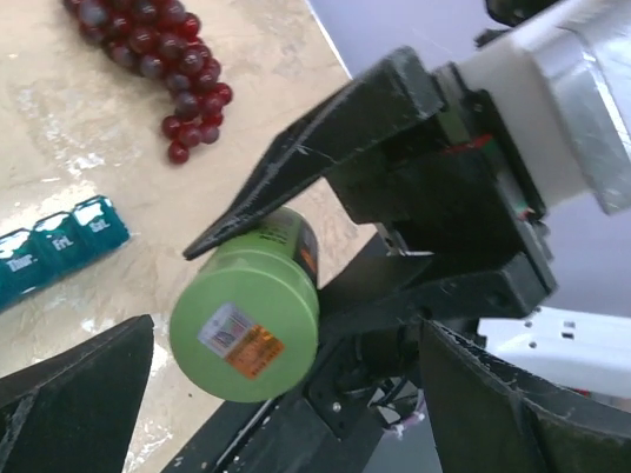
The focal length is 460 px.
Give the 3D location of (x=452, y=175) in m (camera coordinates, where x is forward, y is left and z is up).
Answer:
(0.161, -0.048, 0.021)

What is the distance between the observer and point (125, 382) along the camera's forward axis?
0.121 meters

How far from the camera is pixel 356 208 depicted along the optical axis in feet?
0.740

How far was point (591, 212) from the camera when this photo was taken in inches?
23.28

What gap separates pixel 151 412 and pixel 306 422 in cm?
15.4

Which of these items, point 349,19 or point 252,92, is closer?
point 252,92

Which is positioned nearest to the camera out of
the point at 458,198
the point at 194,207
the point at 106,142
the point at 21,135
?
the point at 458,198

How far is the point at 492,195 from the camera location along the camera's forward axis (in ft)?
0.500

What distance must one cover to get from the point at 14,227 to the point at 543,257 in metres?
0.330

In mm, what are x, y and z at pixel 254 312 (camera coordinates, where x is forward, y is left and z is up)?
(146, 19, -24)

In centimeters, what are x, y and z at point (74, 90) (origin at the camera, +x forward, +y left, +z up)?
(36.8, 19.4, 11.8)

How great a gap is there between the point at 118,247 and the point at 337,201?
0.261 meters

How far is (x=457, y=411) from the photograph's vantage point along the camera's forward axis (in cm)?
10.8

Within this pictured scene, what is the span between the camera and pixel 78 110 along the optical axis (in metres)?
0.366

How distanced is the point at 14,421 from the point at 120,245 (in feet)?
0.935

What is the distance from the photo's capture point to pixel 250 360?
15.0 cm

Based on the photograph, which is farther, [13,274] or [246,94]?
[246,94]

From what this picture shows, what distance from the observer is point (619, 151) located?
3.93 inches

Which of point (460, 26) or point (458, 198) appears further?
point (460, 26)

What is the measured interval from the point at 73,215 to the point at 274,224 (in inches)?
7.70

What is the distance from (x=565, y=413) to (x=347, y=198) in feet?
0.526

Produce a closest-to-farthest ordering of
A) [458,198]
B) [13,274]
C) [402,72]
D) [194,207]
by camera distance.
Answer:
[402,72]
[458,198]
[13,274]
[194,207]

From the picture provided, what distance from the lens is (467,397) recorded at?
0.101 meters
